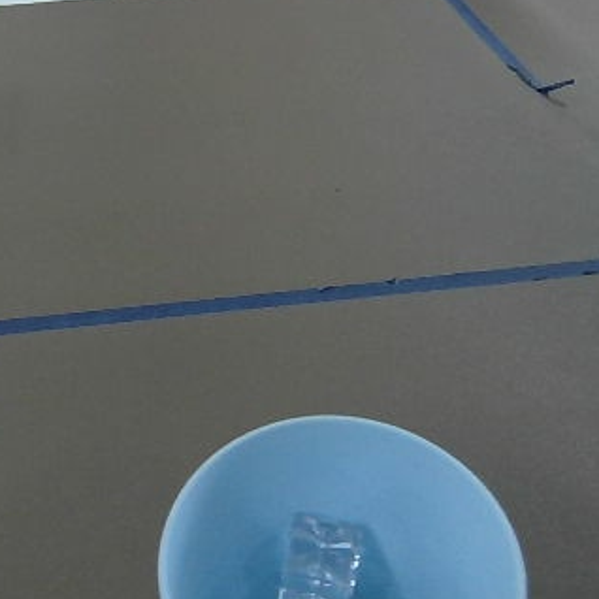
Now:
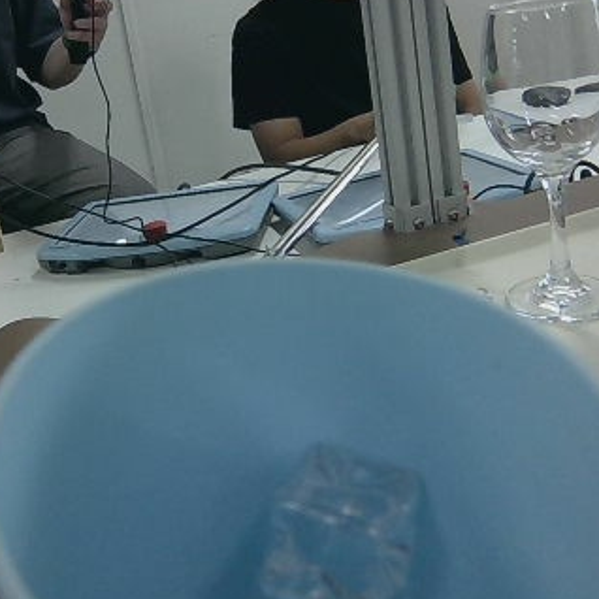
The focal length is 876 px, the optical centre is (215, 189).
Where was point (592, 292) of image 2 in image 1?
out of view
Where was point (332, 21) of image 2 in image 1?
out of view
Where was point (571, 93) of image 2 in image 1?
out of view
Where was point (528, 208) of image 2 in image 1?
out of view
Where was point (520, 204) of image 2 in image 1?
out of view
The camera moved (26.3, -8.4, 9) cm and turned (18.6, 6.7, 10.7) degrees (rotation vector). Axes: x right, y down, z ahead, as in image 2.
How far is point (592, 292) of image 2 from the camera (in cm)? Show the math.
In image 1: out of view, so can't triangulate
Depth ≈ 57.2 cm
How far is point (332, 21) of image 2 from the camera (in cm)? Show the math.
In image 1: out of view, so can't triangulate
Depth ≈ 169.9 cm
